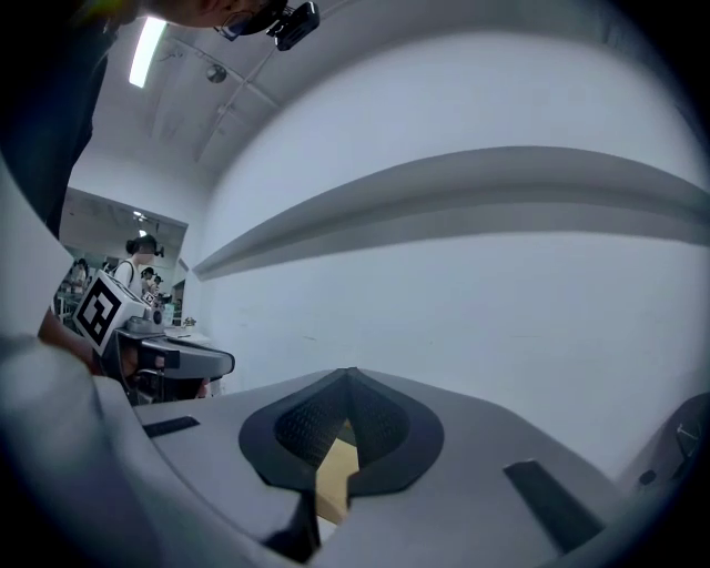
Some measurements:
**Question:** depth of the point at (290, 224)
Roughly is fine. Tell me briefly.
**Answer:** From the viewpoint of this photo, the point at (290, 224) is 71cm away.

**Question:** depth of the point at (412, 237)
Roughly is fine. Tell me briefly.
**Answer:** From the viewpoint of this photo, the point at (412, 237) is 49cm away.

**Question:** depth of the point at (359, 311)
Roughly is fine. Tell me briefly.
**Answer:** From the viewpoint of this photo, the point at (359, 311) is 55cm away.

**Question:** depth of the point at (286, 359)
Roughly is fine. Tell me briefly.
**Answer:** From the viewpoint of this photo, the point at (286, 359) is 70cm away.

**Question:** depth of the point at (275, 317)
Roughly is fine. Tell me briefly.
**Answer:** From the viewpoint of this photo, the point at (275, 317) is 77cm away.

**Question:** depth of the point at (285, 368)
Roughly is fine. Tell me briefly.
**Answer:** From the viewpoint of this photo, the point at (285, 368) is 70cm away.

**Question:** Check whether the distance from the camera to the point at (468, 317) is below 60cm. Answer yes or no.
**Answer:** Yes

